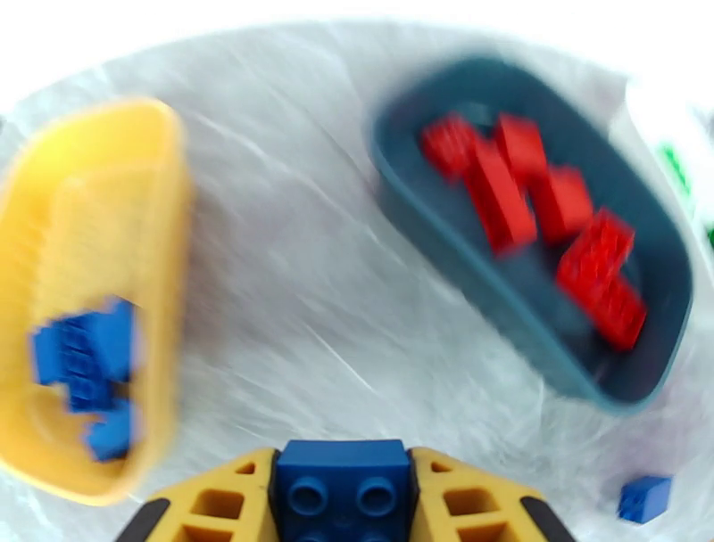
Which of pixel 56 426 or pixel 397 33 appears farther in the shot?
pixel 397 33

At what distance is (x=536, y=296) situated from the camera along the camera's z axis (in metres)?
0.232

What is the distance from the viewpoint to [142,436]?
140 millimetres

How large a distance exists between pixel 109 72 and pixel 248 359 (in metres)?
0.346

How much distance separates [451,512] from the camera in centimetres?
7.0

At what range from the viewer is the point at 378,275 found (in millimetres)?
236

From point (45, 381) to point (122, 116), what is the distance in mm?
190

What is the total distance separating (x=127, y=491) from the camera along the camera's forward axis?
0.133m

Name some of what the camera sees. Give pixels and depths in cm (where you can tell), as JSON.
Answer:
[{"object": "yellow tray", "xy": [169, 268], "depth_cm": 17.4}, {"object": "teal tray", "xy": [464, 268]}]

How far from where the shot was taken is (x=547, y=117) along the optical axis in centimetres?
23.2

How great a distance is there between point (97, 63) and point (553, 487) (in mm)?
594

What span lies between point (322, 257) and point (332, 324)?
0.141 feet

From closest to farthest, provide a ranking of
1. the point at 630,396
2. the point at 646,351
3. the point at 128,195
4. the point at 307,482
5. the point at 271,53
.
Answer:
the point at 307,482 → the point at 630,396 → the point at 646,351 → the point at 128,195 → the point at 271,53

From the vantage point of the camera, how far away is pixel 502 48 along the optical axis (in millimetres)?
316

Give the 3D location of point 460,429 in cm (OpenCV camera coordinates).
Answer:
(7.0, 9.2, 20.9)

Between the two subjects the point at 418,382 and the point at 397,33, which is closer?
the point at 418,382

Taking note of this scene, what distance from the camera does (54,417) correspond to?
0.191 meters

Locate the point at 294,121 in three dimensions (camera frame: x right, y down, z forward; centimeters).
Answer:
(-3.9, -12.1, 26.9)
